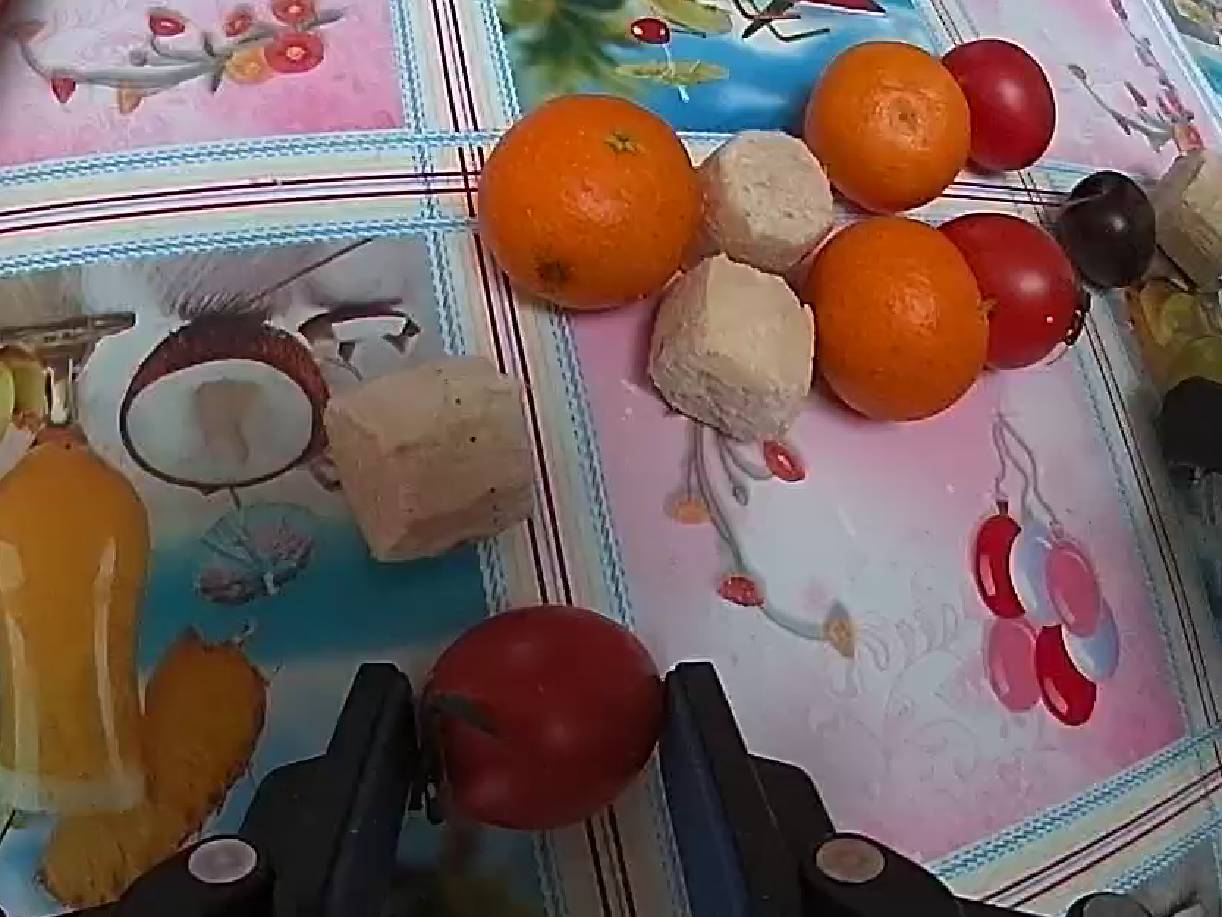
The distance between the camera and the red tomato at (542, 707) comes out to 0.11 metres.
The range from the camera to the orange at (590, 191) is 0.13 metres.
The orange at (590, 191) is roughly 0.04 metres across.
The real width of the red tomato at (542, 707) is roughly 0.03 metres.
